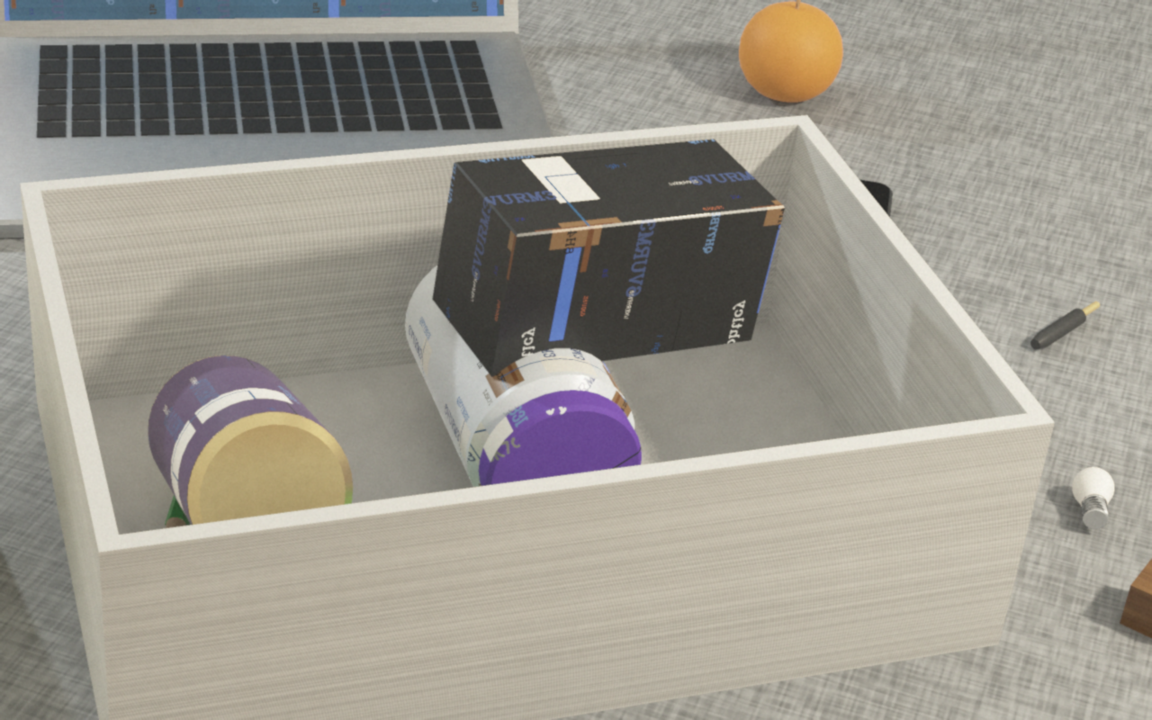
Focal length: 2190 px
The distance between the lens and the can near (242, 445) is 0.854 metres.
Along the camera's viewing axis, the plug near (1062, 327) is 1.149 metres out.
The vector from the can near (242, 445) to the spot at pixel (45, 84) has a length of 0.491 metres.
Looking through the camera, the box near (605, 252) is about 0.929 metres away.
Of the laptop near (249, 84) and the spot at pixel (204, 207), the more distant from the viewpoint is the laptop near (249, 84).
